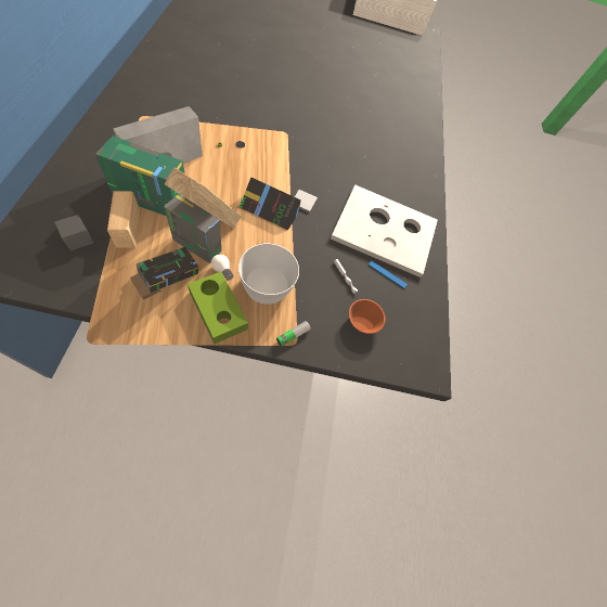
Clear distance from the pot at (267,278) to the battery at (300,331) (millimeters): 58
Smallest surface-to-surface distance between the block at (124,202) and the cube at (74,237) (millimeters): 41
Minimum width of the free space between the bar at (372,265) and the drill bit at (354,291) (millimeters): 60
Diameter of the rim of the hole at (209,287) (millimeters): 32
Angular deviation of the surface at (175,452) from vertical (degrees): 90
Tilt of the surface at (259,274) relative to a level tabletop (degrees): 1
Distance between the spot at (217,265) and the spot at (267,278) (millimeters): 100
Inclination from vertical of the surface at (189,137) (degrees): 0
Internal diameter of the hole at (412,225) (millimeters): 42
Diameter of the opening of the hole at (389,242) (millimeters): 29
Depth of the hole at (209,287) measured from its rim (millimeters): 30
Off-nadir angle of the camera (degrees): 29
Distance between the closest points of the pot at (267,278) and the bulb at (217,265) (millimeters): 17
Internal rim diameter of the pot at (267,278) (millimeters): 107
